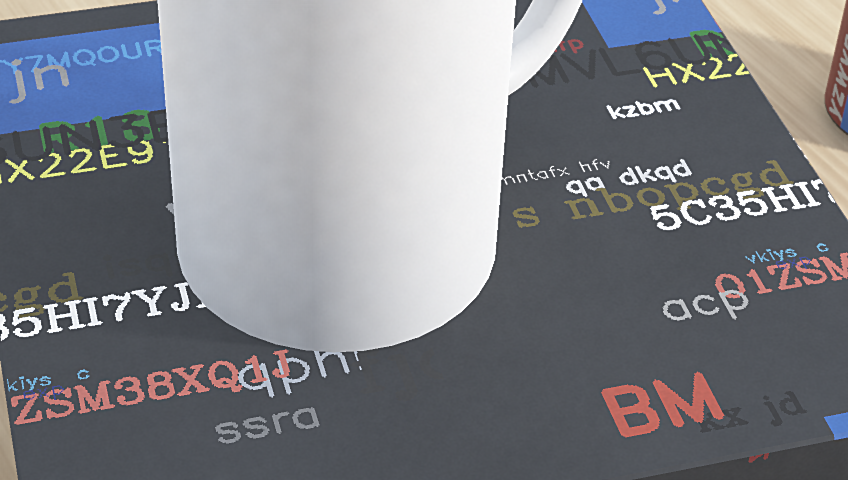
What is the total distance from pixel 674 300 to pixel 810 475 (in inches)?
1.85

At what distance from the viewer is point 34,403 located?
1.187ft

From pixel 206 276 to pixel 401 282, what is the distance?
0.041 m

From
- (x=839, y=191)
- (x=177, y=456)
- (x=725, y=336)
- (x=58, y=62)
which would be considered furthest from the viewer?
(x=839, y=191)

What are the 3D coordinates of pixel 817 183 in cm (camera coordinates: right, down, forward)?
(9.0, -1.3, 41.9)

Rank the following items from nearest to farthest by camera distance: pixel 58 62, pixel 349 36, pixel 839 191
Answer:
pixel 349 36, pixel 58 62, pixel 839 191

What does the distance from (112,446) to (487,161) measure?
92 mm

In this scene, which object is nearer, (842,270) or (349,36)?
(349,36)

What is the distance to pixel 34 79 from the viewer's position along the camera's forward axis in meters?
0.438

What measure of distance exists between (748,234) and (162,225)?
0.129 metres

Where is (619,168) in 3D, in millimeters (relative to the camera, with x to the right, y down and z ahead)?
(45, -16, 421)

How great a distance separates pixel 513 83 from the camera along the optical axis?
405 mm

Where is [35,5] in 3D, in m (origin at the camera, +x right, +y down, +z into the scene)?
(-0.146, -0.088, 0.690)

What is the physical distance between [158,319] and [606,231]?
0.328 feet

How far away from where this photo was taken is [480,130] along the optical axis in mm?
355

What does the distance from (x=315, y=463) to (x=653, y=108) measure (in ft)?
0.446

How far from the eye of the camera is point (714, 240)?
404mm

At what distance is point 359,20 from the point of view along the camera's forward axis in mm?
320

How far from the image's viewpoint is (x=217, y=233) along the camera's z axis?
1.196 ft

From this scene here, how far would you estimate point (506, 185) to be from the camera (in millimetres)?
415

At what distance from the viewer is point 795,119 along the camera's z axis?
65.4 centimetres

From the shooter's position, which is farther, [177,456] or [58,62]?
[58,62]

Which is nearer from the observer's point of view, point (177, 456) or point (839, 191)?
point (177, 456)
